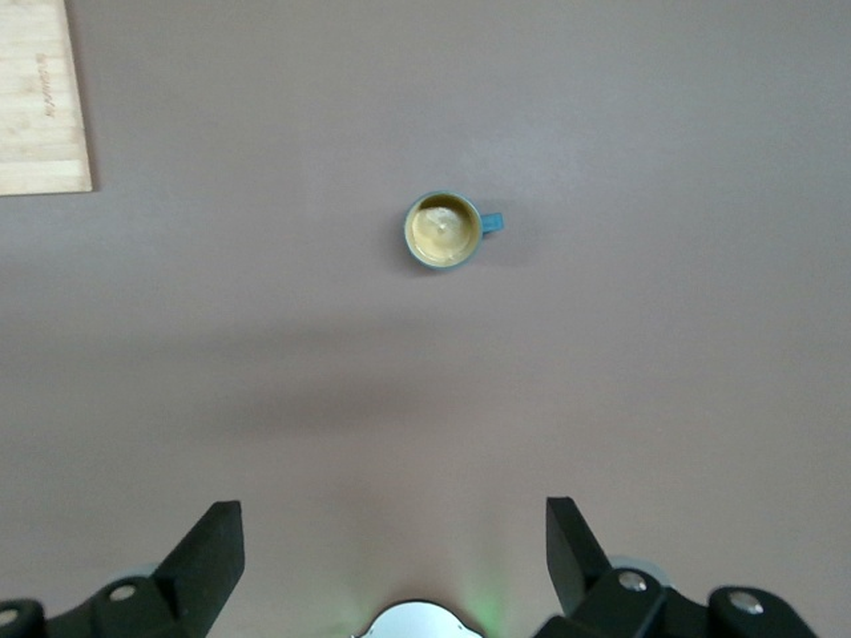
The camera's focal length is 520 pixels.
Suppose the board at [43, 133] moved straight down the image without any sideways drift. Would it end up in the right half of the frame? -> no
Which image half, left or right, should the arm drop a lid in so it shares a side with the part of the board at [43, 133]? -> left
